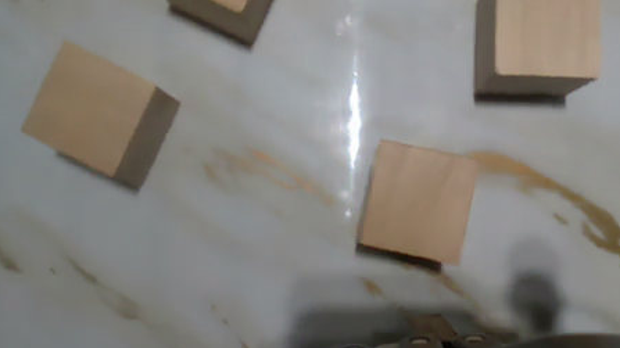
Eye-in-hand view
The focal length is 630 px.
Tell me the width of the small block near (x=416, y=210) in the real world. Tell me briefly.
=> roughly 4.7 cm
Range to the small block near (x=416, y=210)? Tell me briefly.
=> 29.4 cm or so.
